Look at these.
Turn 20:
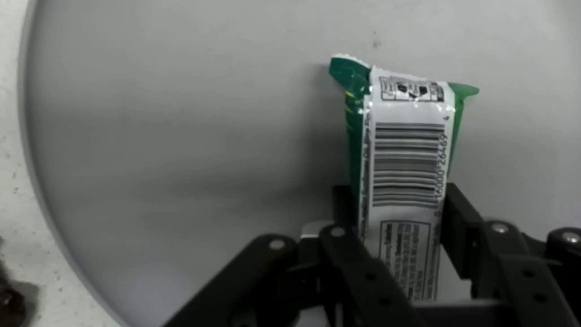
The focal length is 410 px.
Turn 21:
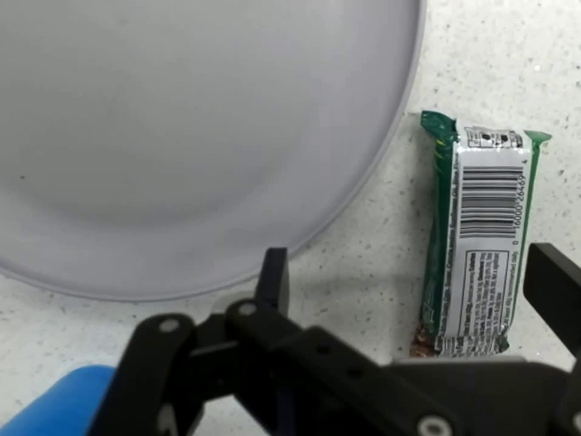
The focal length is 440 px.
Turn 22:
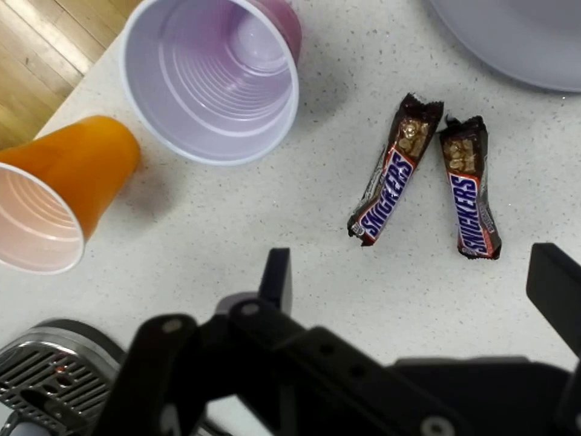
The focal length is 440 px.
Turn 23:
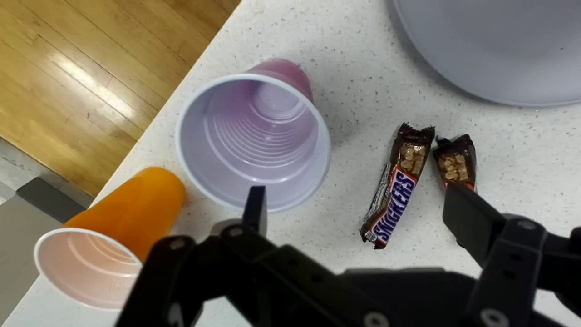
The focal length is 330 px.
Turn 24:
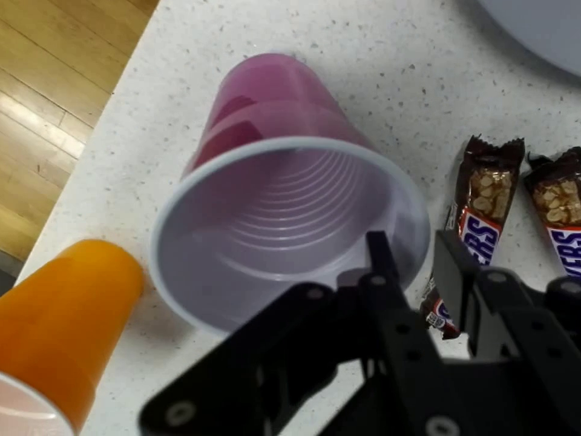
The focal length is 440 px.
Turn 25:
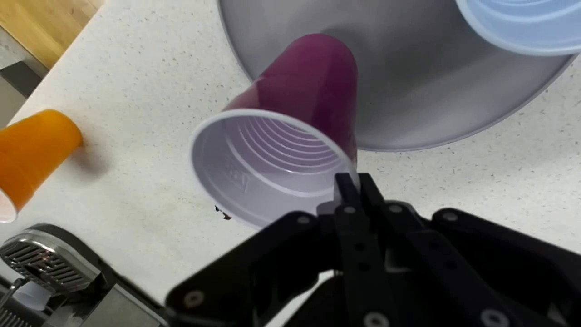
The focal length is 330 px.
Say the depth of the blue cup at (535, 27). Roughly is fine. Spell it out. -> fifteen centimetres
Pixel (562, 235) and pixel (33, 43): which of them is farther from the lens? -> pixel (33, 43)
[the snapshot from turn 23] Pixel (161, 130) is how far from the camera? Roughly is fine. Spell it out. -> thirty-three centimetres
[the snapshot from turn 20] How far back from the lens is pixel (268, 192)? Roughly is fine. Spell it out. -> nineteen centimetres
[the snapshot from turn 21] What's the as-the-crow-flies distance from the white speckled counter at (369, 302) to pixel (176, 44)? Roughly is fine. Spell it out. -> fifteen centimetres
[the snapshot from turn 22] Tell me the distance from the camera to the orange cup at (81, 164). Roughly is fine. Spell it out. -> thirty-three centimetres
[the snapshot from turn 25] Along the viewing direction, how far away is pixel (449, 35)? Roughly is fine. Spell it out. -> twenty-five centimetres
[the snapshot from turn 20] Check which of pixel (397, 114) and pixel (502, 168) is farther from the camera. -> pixel (502, 168)
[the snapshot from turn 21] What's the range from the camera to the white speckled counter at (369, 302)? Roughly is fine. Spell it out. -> twenty-three centimetres
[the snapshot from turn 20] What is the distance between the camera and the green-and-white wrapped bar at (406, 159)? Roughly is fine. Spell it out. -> fourteen centimetres
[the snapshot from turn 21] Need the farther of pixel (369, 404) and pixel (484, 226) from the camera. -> pixel (484, 226)
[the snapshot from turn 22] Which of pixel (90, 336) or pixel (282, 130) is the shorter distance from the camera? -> pixel (282, 130)
